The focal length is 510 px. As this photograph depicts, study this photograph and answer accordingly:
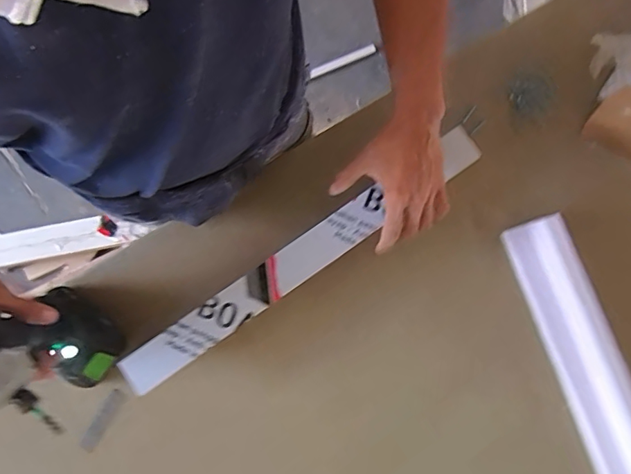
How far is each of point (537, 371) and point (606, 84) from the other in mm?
385

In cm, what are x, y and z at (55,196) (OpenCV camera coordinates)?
(-73.9, -11.5, 140.5)

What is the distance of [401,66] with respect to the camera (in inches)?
19.78

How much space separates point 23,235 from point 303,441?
1066 mm

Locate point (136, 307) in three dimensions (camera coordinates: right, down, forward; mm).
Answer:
(-233, 91, 653)

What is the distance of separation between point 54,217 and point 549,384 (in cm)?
128.3

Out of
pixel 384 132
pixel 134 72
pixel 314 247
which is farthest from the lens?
pixel 314 247

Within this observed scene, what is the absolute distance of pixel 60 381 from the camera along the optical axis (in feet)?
2.016

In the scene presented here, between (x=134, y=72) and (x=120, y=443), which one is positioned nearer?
(x=134, y=72)

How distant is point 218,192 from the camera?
1.923 ft

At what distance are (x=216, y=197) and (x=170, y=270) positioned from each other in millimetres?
150

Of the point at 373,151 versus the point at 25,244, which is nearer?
the point at 373,151

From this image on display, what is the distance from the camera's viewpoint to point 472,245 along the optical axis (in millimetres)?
675

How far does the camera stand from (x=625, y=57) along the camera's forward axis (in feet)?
2.119

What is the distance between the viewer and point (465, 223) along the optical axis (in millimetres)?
678

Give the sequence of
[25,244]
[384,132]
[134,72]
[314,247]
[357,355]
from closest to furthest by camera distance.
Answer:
[134,72] → [384,132] → [314,247] → [357,355] → [25,244]

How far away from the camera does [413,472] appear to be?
0.640 meters

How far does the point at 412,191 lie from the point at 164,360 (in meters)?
0.340

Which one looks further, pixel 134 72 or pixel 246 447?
pixel 246 447

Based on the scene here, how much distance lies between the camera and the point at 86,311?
61.9 cm

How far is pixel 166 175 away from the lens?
1.531 ft

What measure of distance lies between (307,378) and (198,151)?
35.3 centimetres

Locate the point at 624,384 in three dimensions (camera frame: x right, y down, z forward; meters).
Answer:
(0.347, 0.165, 0.598)
